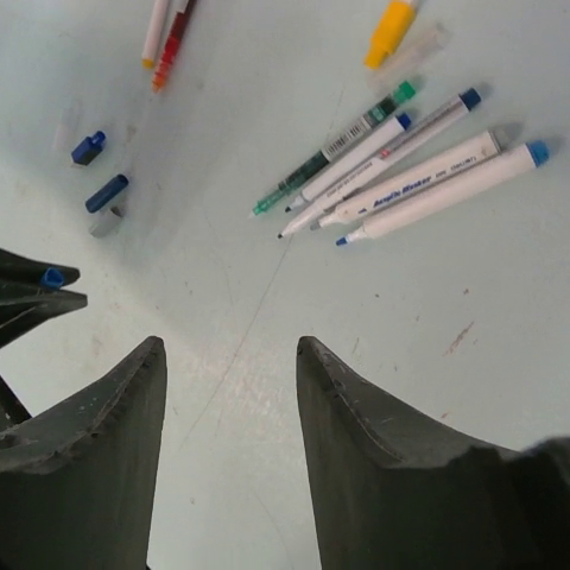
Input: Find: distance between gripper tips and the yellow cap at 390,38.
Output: 21.8 cm
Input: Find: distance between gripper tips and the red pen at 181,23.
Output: 30.3 cm
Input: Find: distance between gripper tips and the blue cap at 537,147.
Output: 18.8 cm
